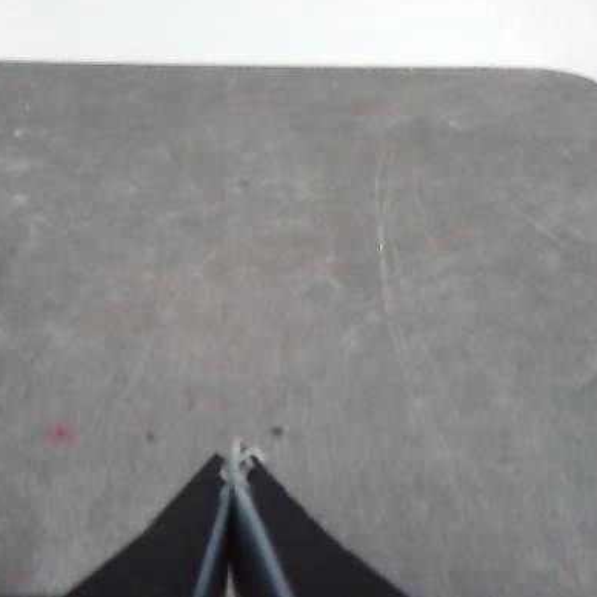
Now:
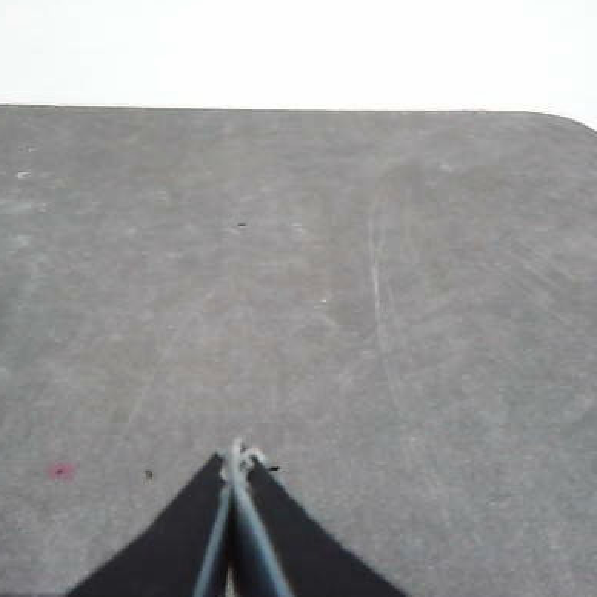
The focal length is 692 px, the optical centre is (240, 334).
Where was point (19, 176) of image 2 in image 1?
[16, 134]
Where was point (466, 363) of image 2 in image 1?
[474, 325]
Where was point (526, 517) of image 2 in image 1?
[534, 481]
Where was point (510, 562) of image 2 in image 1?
[516, 525]
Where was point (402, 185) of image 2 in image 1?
[409, 143]
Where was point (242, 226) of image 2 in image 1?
[245, 185]
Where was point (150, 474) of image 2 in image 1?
[151, 437]
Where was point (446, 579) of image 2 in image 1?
[452, 542]
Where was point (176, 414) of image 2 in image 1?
[177, 377]
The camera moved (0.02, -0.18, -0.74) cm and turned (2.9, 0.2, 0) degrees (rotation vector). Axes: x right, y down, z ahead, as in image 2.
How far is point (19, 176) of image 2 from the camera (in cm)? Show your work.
In image 1: (16, 134)
Lens distortion: small
With the camera's turn undone = (16, 134) rotated by (-2.9, -0.2, 0) degrees = (16, 171)
Shift in y = 171 − 176 = -5 px, too small to triangulate
Depth ≈ 55.5 cm
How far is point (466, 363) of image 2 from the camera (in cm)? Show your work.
In image 1: (474, 325)
Lens distortion: small
With the camera's turn undone = (474, 325) rotated by (-2.9, -0.2, 0) degrees = (471, 360)
Shift in x = 471 − 466 = 5 px, too small to triangulate
Depth ≈ 36.0 cm
